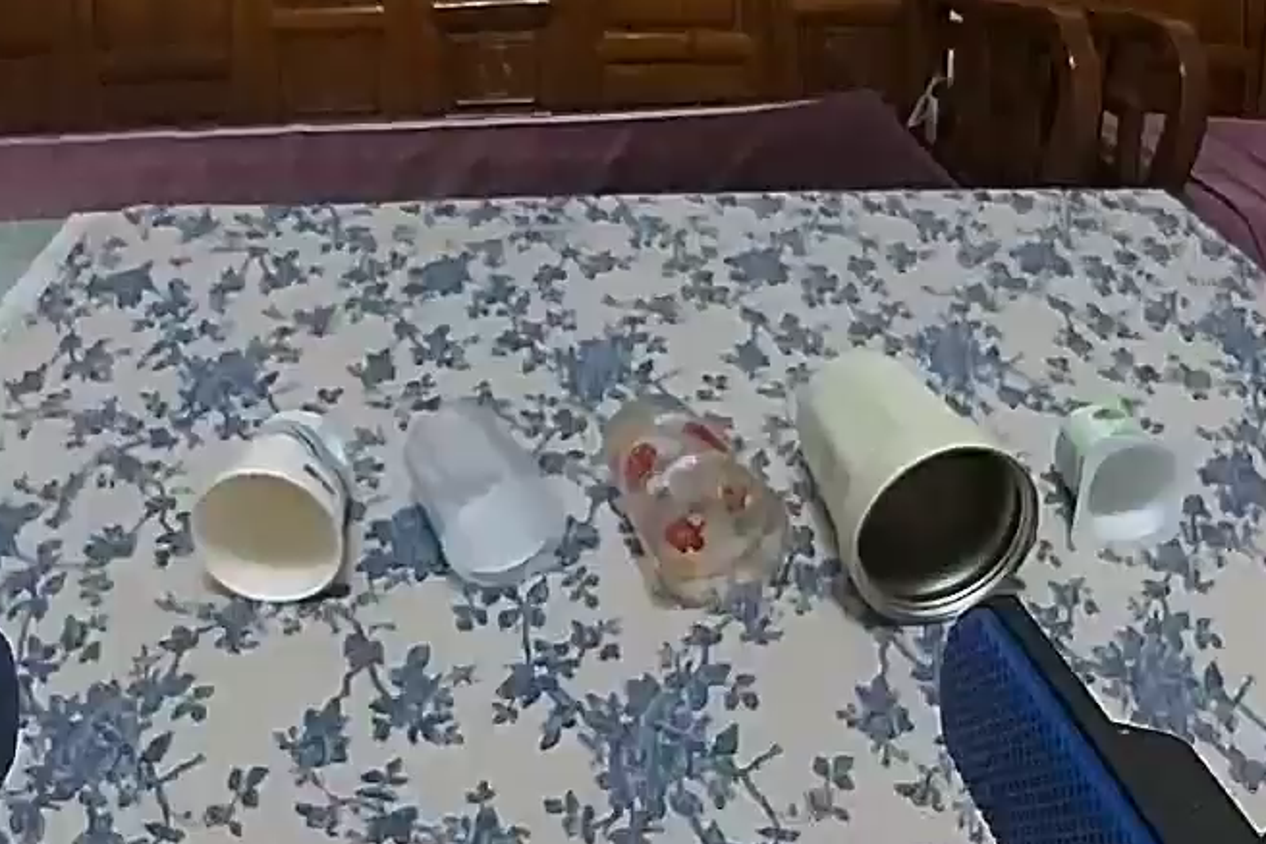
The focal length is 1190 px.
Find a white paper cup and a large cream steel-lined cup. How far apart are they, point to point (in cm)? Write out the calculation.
White paper cup: pixel (275, 510), depth ≈ 52.7 cm
Large cream steel-lined cup: pixel (929, 510), depth ≈ 52.0 cm
Offset across the image ≈ 30.3 cm
Depth offset = 52.7 − 52.0 = 0.7 cm
Total distance = √(offset across the image² + depth offset²) = √(30.3² + 0.7²) = 30.3 cm
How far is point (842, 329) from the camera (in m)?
0.759
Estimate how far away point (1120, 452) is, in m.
0.524
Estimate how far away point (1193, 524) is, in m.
0.542
